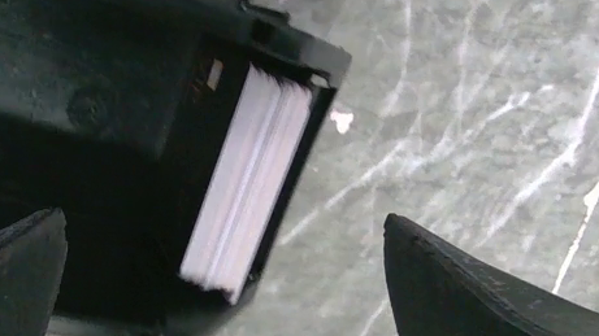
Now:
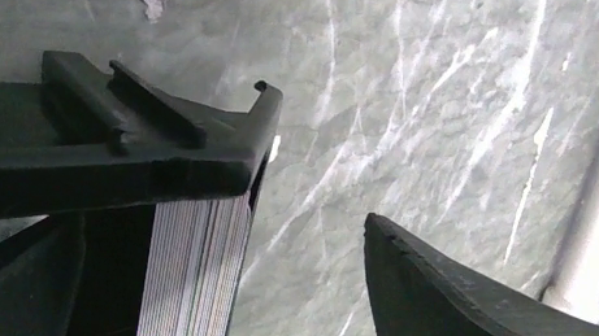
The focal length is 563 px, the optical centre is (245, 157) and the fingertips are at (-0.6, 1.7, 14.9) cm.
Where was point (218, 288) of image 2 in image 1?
[278, 155]
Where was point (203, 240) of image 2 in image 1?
[274, 115]
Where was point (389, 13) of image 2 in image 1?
[455, 45]
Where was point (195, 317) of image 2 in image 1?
[259, 167]
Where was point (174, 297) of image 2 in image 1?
[250, 142]
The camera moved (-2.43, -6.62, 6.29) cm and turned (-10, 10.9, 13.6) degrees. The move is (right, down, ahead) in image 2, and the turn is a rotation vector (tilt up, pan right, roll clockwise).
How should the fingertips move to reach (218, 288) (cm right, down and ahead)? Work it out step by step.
Same point in image 1: (278, 155)
Lens distortion: small
With the camera's turn undone = (278, 155) rotated by (10, -10.9, -13.6) degrees = (157, 61)
Parallax in y = 61 - 288 = -227 px
Pixels from centre = 61 - 157 = -96 px
Depth = (focal length · move down - pixels from centre · move ahead) / parallax = (563 · (-6.62) - (-96) · 6.29) / (-227) = (-3727.06 - (-603.84)) / (-227) = -3123.22 / (-227) = 13.8 cm
Right of the camera = (x - centre x) · depth / focal length = (218 - 245) · 13.8 / 563 = -0.7 cm
Down from the camera = (y - centre y) · depth / focal length = (288 - 157) · 13.8 / 563 = 3.2 cm
From the fingertips = (right, down, depth) - fingertips = (-0.7, 3.2, 13.8) - (-0.6, 1.7, 14.9) = (-0.1, 1.5, -1.1) cm
Between the fingers? yes
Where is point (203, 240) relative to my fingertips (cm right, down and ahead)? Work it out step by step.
Same point in image 1: (274, 115)
Lens distortion: small
With the camera's turn undone = (274, 115) rotated by (10, -10.9, -13.6) degrees = (143, 21)
Parallax in y = 21 - 240 = -219 px
Pixels from centre = 21 - 157 = -136 px
Depth = (focal length · move down - pixels from centre · move ahead) / parallax = (563 · (-6.62) - (-136) · 6.29) / (-219) = (-3727.06 - (-855.44)) / (-219) = -2871.62 / (-219) = 13.1 cm
Right of the camera = (x - centre x) · depth / focal length = (203 - 245) · 13.1 / 563 = -1.0 cm
Down from the camera = (y - centre y) · depth / focal length = (240 - 157) · 13.1 / 563 = 1.9 cm
From the fingertips = (right, down, depth) - fingertips = (-1.0, 1.9, 13.1) - (-0.6, 1.7, 14.9) = (-0.4, 0.2, -1.8) cm
Between the fingers? maybe
